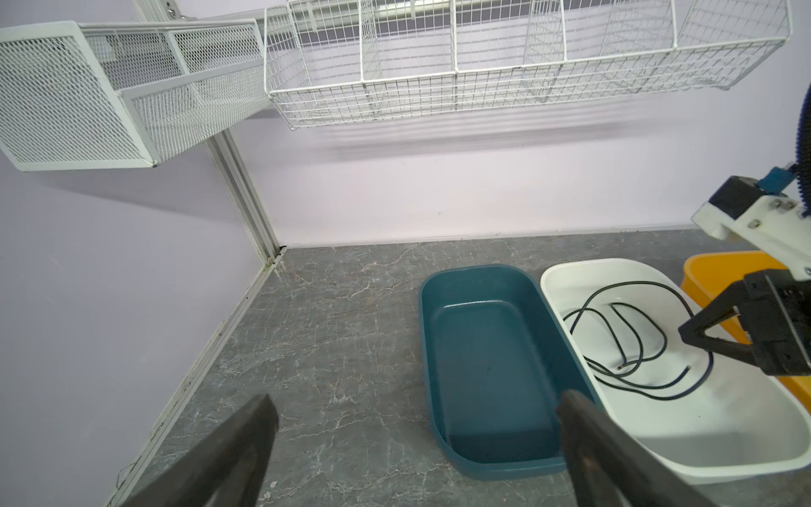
Best lateral move for the gripper to clear the white tub seen at (733,432): left.
The sideways direction that takes the gripper away from the blue tub seen at (502,365) is left.
